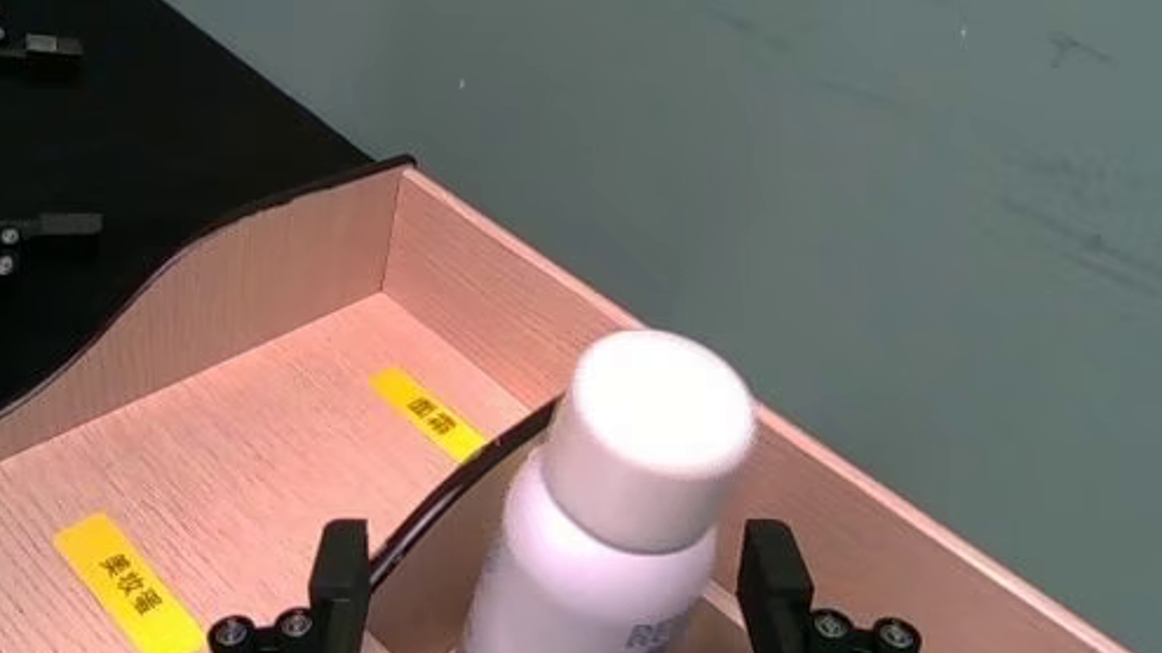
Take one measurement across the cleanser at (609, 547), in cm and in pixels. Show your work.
True size ≈ 4.1 cm
Endpoints: (504, 513), (707, 580)
Size in pixels = √((707 - 504)² + (580 - 513)²) = 214 px
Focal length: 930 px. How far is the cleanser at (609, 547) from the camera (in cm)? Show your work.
Distance from the camera = focal length × true size / size in pixels = 930 × 4.1 / 214 = 17.8 cm
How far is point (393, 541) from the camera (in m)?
0.214
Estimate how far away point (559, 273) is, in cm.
28.8
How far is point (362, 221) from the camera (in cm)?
31.7
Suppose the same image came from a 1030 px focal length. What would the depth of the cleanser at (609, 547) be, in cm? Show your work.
Distance from the camera = focal length × true size / size in pixels = 1030 × 4.1 / 214 = 19.7 cm
